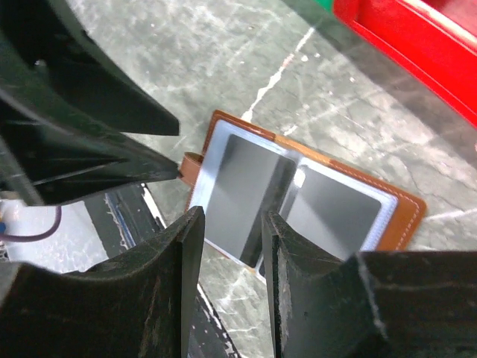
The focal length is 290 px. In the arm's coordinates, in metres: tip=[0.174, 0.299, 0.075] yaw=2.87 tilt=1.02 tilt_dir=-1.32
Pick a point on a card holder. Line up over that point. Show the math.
Card holder: at (408, 214)
Spot straight below the gripper: (290, 199)
Offset right in the picture ≈ 0.067 m
Offset up in the picture ≈ -0.003 m
Picture right, in the arm's axes = (cos(yaw), sin(yaw)) = (cos(2.87), sin(2.87)) = (-0.963, 0.268)
Picture up, in the arm's axes = (-sin(yaw), cos(yaw)) = (-0.268, -0.963)
Move = offset right * picture right + offset up * picture up = 0.067 * (-0.963, 0.268) + (-0.003) * (-0.268, -0.963) = (-0.064, 0.021) m
New position = tip + move = (0.174, 0.299) + (-0.064, 0.021) = (0.110, 0.320) m
Distance to move = sqrt((-0.064)^2 + 0.021^2) = 0.067 m
Lined up to begin with (within 0.02 m)? 0.067 >= 0.02, so no
